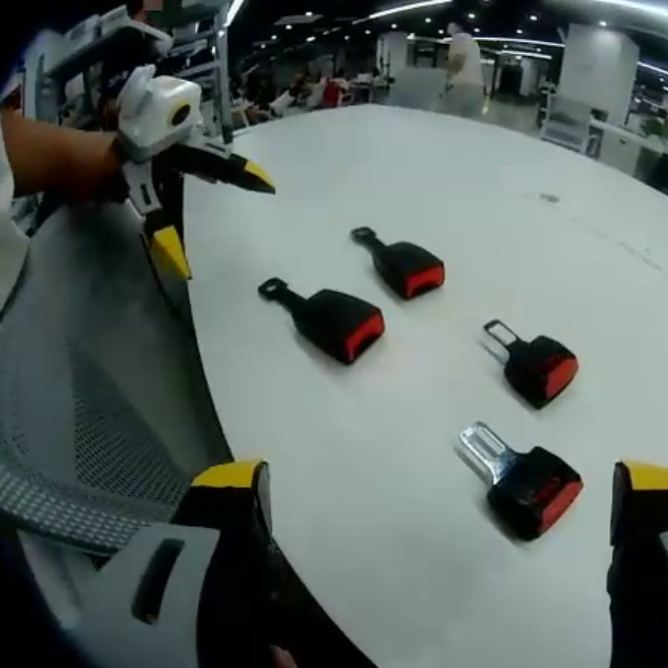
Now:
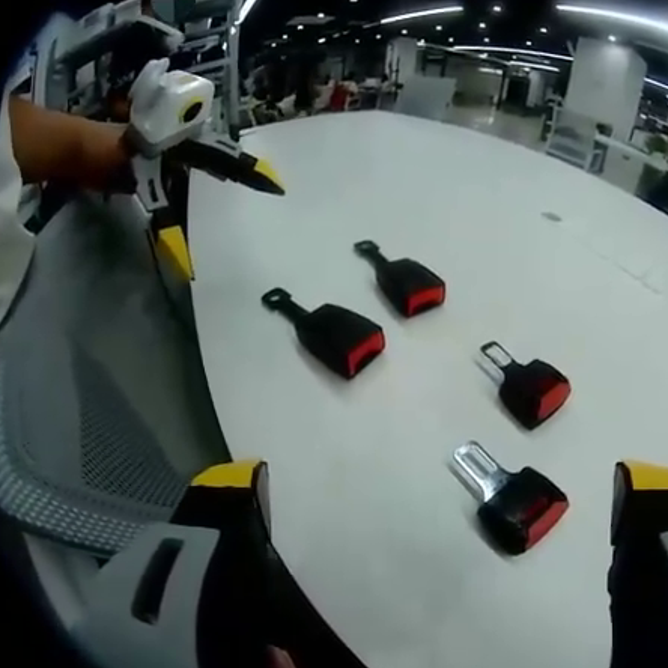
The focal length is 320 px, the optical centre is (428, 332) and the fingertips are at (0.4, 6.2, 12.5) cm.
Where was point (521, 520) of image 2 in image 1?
[534, 503]
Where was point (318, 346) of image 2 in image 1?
[316, 333]
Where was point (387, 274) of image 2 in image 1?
[384, 258]
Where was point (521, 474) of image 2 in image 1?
[531, 455]
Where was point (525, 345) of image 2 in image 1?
[530, 324]
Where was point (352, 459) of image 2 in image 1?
[355, 446]
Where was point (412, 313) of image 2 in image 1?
[412, 295]
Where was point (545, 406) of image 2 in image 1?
[553, 384]
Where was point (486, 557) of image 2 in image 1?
[498, 543]
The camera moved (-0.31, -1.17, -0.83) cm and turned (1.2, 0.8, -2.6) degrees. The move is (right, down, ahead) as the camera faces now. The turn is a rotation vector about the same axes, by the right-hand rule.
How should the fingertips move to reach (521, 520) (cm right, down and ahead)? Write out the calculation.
In image 1: (534, 503)
Lens distortion: too large to triangulate
Depth ≈ 18.1 cm
Right of the camera ≈ 6.2 cm
Down from the camera ≈ 12.6 cm
From the fingertips = (right, down, depth) − fingertips = (6.2, 12.6, 18.1) − (0.4, 6.2, 12.5) = (5.8, 6.4, 5.6) cm
Is that point where the fingertips would close? no
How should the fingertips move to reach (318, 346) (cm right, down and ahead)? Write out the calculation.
In image 1: (316, 333)
Lens distortion: too large to triangulate
Depth ≈ 27.7 cm
Right of the camera ≈ -10.0 cm
Down from the camera ≈ 1.3 cm
From the fingertips = (right, down, depth) − fingertips = (-10.0, 1.3, 27.7) − (0.4, 6.2, 12.5) = (-10.4, -4.9, 15.2) cm
Is that point where the fingertips would close? no
